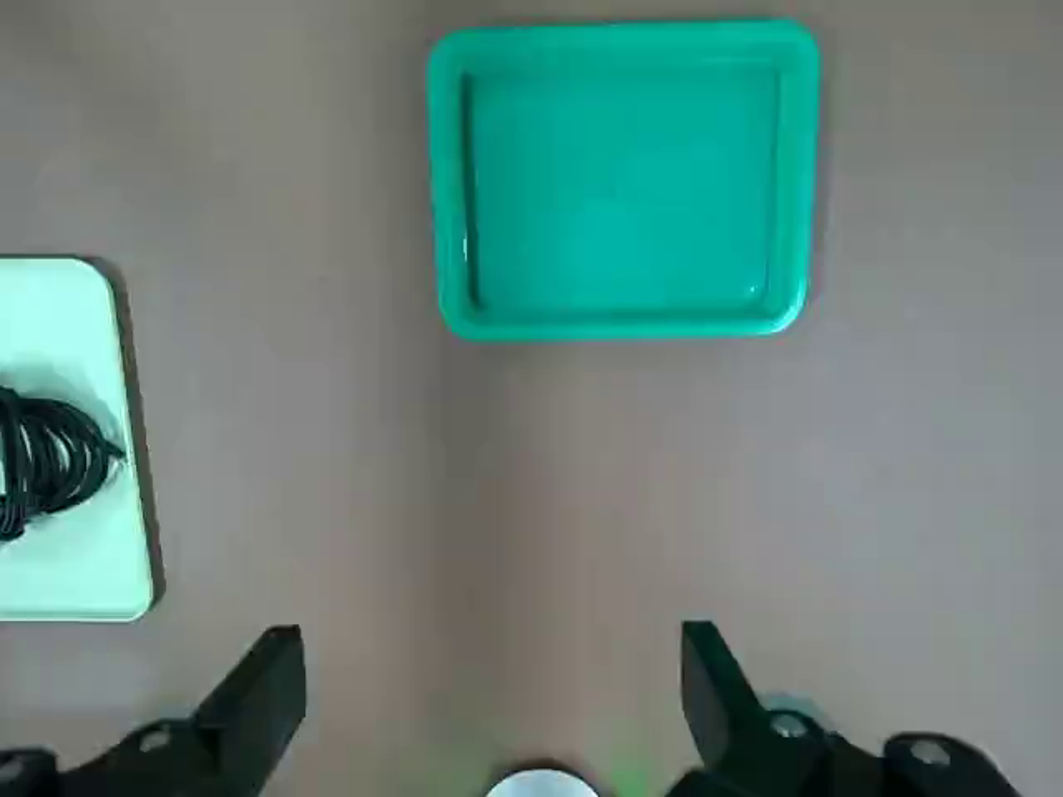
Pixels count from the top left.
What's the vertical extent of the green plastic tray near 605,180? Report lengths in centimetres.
Around 2.3 centimeters.

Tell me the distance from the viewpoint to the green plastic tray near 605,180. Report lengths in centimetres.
Around 58.5 centimeters.

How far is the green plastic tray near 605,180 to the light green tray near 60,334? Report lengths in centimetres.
Around 54.5 centimeters.

